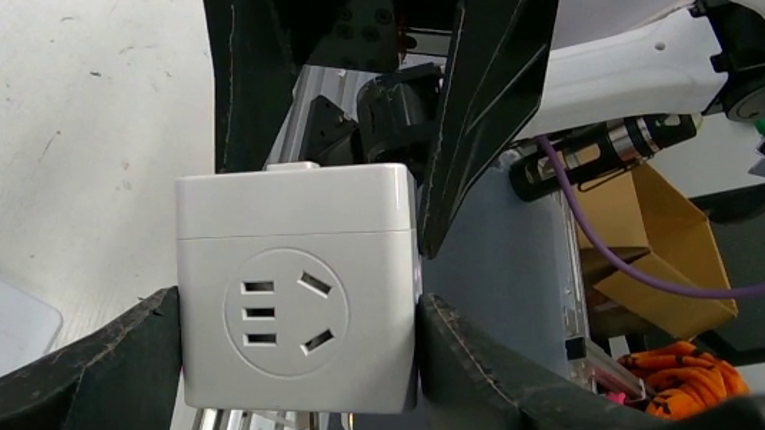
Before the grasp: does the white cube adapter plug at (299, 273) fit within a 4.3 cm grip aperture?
no
